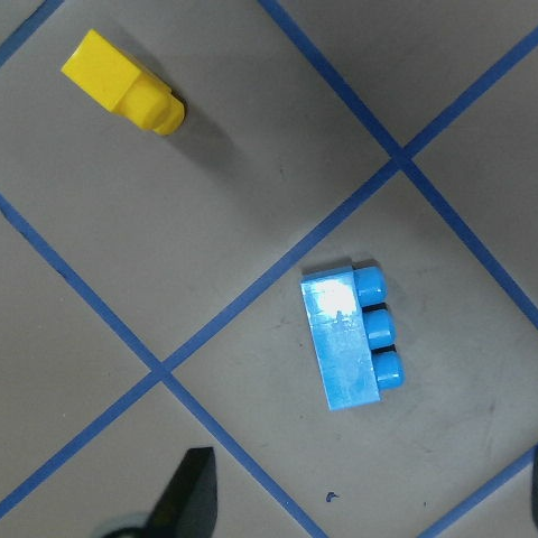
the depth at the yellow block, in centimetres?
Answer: 30.3
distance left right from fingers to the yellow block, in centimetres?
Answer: 14.7 to the left
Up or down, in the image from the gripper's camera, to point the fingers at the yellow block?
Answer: up
